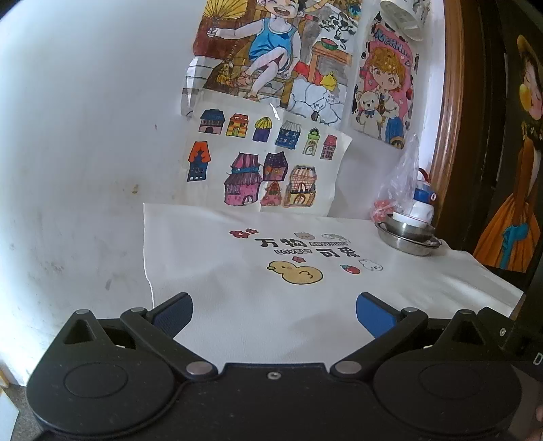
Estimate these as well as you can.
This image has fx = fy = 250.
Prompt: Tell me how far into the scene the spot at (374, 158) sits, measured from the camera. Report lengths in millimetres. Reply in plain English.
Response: I'd say 666 mm.

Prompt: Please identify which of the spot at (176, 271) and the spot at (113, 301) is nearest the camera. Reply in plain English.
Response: The spot at (176, 271) sits closer.

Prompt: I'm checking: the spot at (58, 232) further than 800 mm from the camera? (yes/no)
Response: No

